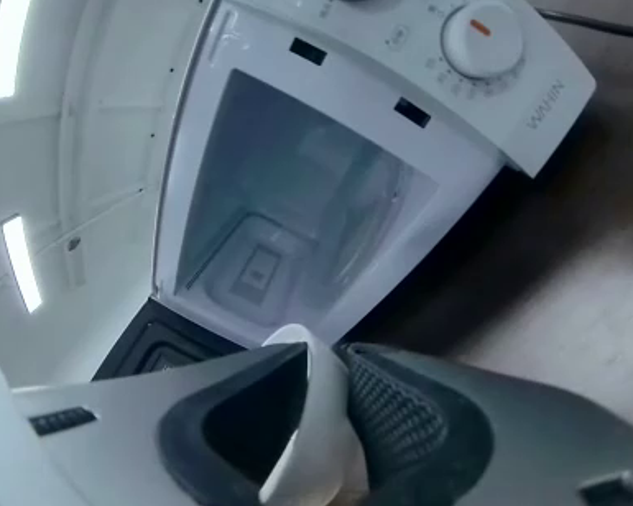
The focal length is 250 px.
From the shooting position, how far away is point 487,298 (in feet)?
0.473

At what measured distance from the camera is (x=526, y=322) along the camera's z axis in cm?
11.0

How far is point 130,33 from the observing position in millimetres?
1773

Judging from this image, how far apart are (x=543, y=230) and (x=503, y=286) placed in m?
0.043

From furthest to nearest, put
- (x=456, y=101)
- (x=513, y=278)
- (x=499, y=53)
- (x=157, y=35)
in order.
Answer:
(x=157, y=35) → (x=513, y=278) → (x=456, y=101) → (x=499, y=53)

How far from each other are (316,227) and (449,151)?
0.384m

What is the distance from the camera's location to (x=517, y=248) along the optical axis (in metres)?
0.134

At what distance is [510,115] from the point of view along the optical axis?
0.103m

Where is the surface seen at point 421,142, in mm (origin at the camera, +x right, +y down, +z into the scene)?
(72, -75, 150)

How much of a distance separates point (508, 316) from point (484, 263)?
0.046 meters

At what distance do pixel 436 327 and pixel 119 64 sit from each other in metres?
3.707

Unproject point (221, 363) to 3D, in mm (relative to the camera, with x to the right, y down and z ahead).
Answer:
(-34, 40, 84)

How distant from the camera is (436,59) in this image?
9.6 cm

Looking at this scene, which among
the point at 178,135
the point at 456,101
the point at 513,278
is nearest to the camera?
the point at 456,101

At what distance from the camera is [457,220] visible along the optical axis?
18.7 centimetres

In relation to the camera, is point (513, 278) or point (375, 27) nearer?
point (375, 27)

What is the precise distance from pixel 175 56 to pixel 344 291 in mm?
4159

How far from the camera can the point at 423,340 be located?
0.607 feet

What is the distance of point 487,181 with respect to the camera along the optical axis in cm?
15.5

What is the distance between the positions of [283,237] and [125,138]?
382.3 cm

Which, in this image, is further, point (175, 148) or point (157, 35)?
point (157, 35)

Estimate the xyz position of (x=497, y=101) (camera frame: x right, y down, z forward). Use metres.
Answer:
(0.099, -0.080, 0.100)
